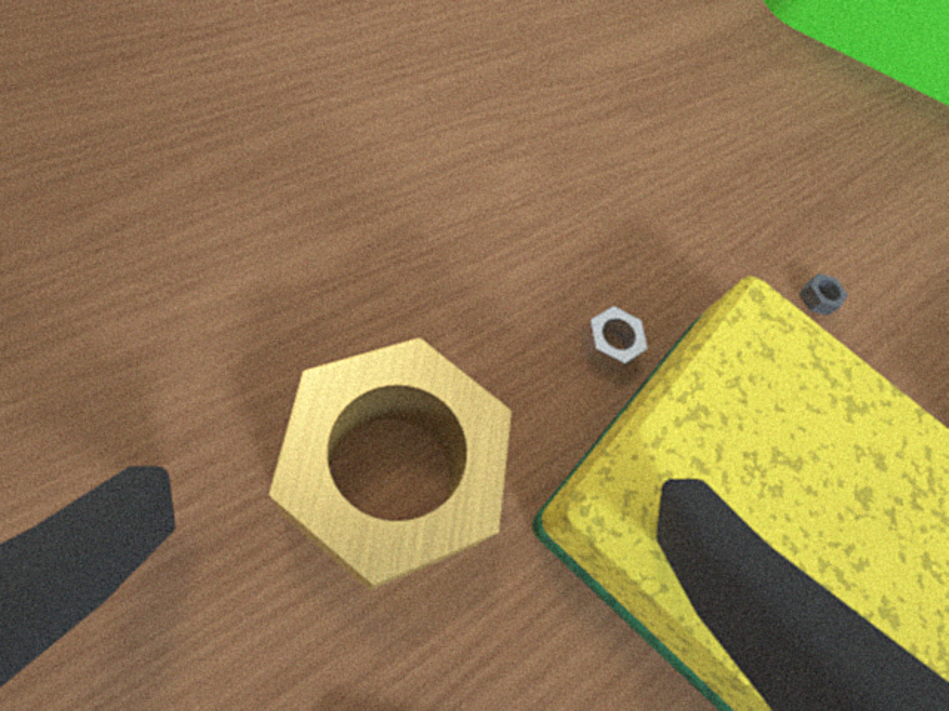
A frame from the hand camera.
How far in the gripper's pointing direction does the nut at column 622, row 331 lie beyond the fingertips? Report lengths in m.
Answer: around 0.052 m
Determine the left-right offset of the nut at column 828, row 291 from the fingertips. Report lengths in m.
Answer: right: 0.108 m
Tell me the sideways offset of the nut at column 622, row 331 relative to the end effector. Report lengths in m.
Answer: right: 0.046 m
